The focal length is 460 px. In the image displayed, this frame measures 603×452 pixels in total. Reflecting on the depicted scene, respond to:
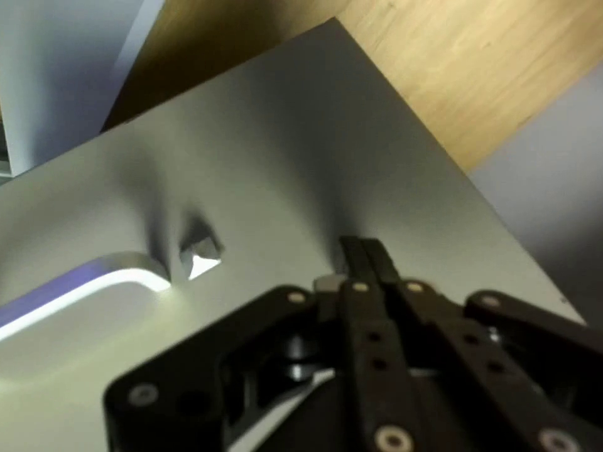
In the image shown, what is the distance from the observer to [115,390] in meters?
0.089

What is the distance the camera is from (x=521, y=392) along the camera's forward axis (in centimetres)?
8.6

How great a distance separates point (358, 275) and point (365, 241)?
2.5 centimetres

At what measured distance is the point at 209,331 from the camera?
10.8 cm

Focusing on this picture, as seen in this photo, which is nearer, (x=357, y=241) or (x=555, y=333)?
(x=555, y=333)

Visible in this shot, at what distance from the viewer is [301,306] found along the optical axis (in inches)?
4.73

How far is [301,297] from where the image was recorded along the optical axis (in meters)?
0.123

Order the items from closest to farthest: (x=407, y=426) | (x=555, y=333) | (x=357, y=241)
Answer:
(x=407, y=426), (x=555, y=333), (x=357, y=241)

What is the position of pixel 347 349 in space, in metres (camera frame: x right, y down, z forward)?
(0.010, 0.026, 0.099)

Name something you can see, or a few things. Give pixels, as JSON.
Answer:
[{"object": "small latch knob", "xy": [200, 257]}, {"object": "metal handle", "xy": [46, 301]}]

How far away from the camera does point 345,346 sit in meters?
0.100

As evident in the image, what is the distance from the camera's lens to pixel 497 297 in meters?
0.125

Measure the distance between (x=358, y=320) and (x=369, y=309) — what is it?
0.040 ft

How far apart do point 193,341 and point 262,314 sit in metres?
0.019

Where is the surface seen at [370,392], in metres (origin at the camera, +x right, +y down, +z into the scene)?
(0.012, 0.030, 0.083)

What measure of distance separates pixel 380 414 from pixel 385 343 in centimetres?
2.4

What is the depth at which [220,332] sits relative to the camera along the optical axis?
10.7 cm
